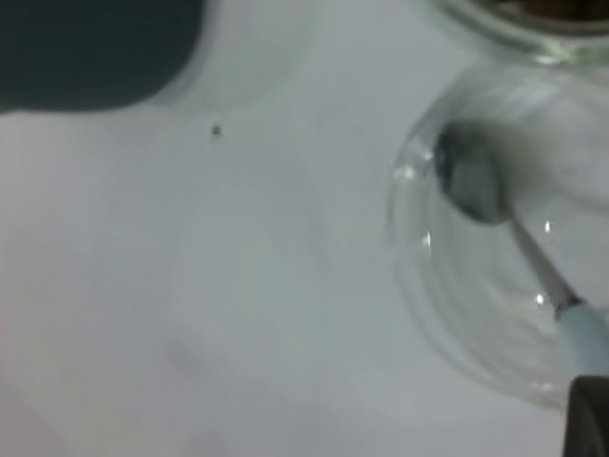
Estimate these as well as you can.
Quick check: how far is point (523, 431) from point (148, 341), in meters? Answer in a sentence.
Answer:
distance from point (523, 431) to point (148, 341) is roughly 0.176 m
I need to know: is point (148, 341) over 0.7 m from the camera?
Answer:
No
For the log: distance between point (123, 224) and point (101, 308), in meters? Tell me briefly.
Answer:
Straight-line distance, point (123, 224) to point (101, 308): 0.047 m.
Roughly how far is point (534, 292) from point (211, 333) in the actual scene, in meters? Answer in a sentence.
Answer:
The estimated distance from point (211, 333) to point (534, 292) is 0.142 m.
